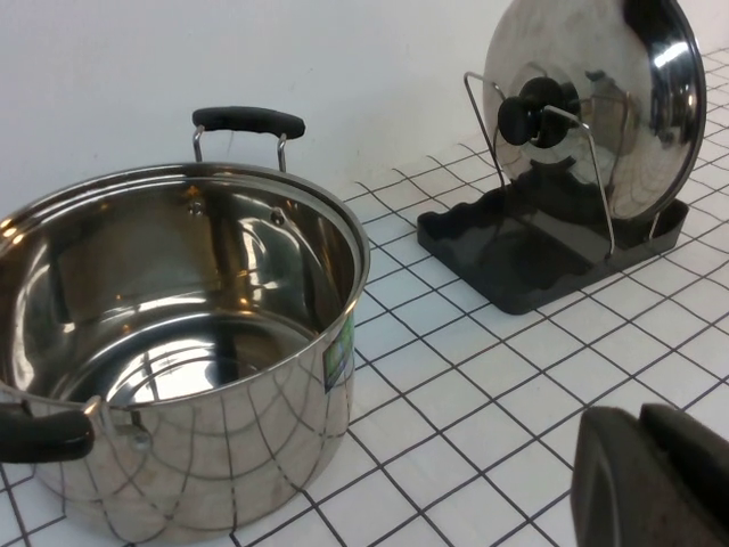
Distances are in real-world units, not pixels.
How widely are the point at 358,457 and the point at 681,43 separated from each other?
34.7 centimetres

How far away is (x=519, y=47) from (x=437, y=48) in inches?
5.95

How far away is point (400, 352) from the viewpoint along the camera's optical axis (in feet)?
1.70

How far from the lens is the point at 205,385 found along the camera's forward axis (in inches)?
19.44

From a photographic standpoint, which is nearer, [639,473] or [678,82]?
[639,473]

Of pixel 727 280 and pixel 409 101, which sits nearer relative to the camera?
pixel 727 280

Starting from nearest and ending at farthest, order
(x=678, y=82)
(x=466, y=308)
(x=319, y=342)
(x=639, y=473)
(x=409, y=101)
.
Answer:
(x=639, y=473) → (x=319, y=342) → (x=678, y=82) → (x=466, y=308) → (x=409, y=101)

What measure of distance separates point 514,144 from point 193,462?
350mm

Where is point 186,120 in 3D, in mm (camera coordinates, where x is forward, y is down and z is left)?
(583, -137, 147)

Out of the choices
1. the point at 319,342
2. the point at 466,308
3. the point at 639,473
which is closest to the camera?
the point at 639,473

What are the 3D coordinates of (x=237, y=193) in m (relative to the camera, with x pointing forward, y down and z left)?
(0.496, -0.064, 0.088)

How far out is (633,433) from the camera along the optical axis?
0.10 meters

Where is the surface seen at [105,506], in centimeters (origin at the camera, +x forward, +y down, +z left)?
(37.6, 12.2, 13.8)

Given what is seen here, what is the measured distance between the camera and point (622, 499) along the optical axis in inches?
3.26

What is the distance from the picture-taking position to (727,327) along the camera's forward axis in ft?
1.70

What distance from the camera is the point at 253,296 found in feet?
1.74

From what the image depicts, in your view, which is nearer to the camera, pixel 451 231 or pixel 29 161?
pixel 29 161

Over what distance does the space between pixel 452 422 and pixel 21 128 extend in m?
0.38

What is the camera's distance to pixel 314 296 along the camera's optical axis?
497 mm

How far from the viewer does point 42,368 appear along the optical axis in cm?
44.8

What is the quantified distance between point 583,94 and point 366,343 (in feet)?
0.81

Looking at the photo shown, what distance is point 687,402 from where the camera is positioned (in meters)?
0.46

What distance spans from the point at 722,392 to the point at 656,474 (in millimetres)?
438
